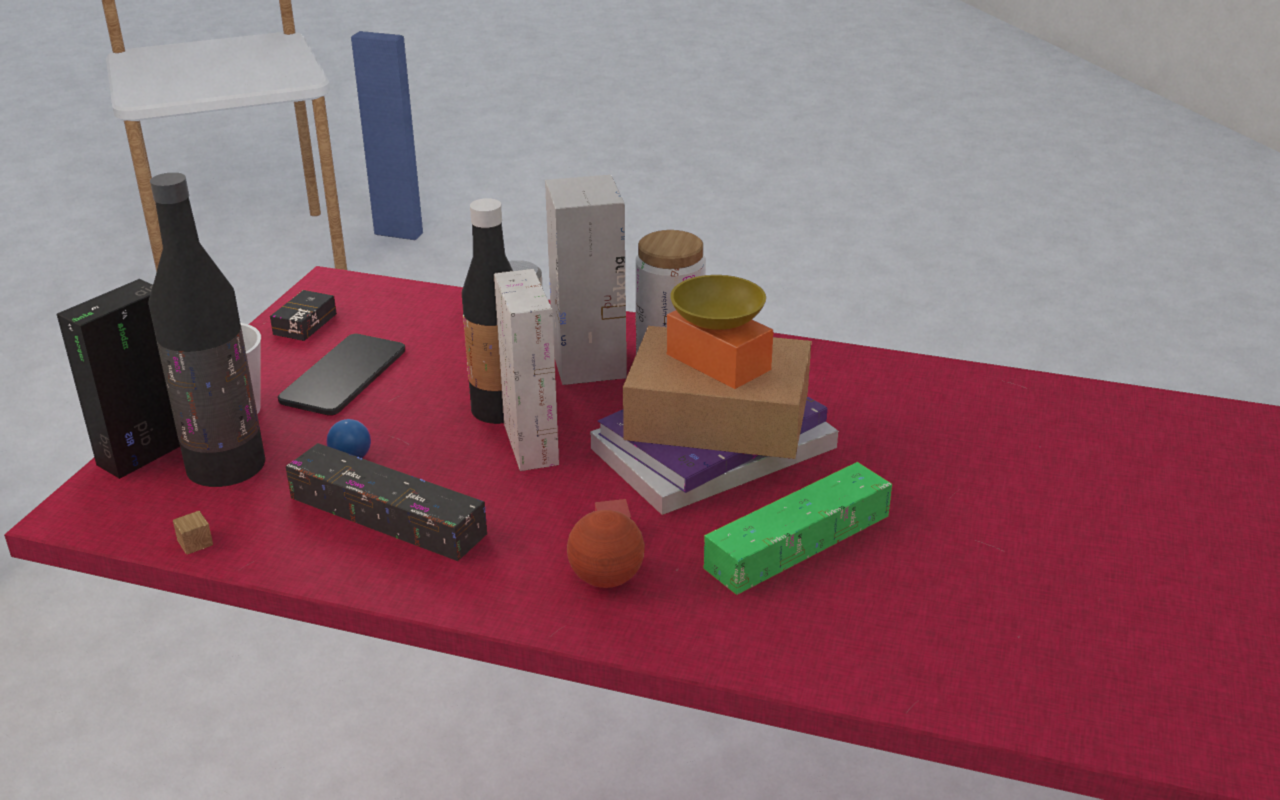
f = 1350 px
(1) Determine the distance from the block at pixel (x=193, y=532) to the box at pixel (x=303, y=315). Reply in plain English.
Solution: 1.3 feet
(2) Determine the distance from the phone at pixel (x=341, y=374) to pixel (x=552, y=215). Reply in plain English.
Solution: 1.0 feet
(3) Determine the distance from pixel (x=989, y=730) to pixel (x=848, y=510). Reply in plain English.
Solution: 0.8 feet
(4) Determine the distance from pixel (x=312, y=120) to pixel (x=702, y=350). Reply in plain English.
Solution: 9.8 feet
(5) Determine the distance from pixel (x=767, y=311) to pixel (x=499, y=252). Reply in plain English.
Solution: 5.5 feet
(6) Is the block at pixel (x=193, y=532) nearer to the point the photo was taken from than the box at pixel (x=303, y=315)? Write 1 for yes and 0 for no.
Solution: 1
